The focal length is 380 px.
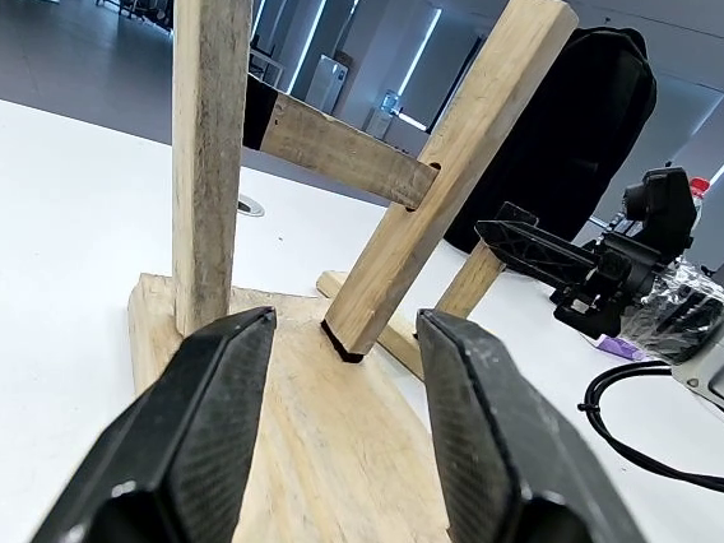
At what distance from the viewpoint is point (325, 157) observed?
0.182 m

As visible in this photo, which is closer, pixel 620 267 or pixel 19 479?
pixel 19 479

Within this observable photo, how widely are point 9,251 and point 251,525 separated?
0.208 meters

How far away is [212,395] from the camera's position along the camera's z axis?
0.202ft

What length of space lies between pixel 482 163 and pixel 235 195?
0.432 ft

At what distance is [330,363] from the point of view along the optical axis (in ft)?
0.739

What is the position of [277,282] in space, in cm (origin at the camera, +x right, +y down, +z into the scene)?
(-7.4, 1.0, 33.3)

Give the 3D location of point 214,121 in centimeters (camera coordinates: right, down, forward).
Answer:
(-5.2, -5.3, 14.1)

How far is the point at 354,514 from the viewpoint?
14.8cm

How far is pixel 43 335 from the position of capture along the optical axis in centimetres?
18.1

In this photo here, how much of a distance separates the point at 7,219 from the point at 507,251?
31.9 cm

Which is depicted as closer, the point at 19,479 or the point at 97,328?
the point at 19,479

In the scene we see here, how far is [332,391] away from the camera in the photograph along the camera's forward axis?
0.204 m

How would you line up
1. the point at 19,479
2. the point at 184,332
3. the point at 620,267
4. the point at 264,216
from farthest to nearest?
the point at 264,216, the point at 620,267, the point at 184,332, the point at 19,479

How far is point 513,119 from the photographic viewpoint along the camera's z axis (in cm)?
21.0

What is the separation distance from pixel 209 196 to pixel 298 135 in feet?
0.158

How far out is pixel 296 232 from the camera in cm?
44.9

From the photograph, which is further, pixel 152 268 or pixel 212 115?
pixel 152 268

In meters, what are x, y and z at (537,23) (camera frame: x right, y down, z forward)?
(0.086, -0.121, 0.200)

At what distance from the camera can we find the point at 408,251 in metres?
0.220

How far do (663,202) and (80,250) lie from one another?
1.155 ft

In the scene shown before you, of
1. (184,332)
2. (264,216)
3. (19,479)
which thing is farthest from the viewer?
(264,216)

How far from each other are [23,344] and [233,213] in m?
0.118
